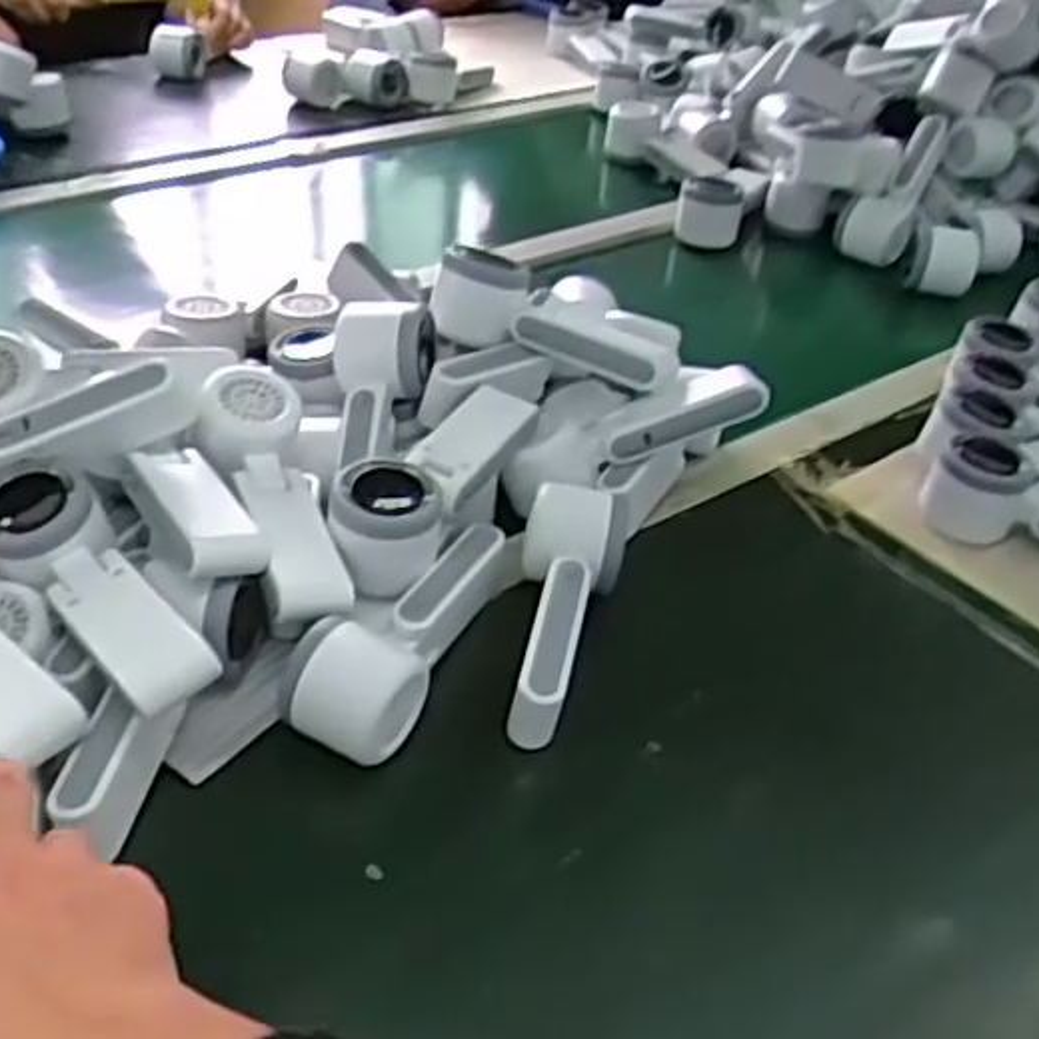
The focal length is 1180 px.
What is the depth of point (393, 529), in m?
0.595
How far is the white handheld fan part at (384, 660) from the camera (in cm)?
61.1
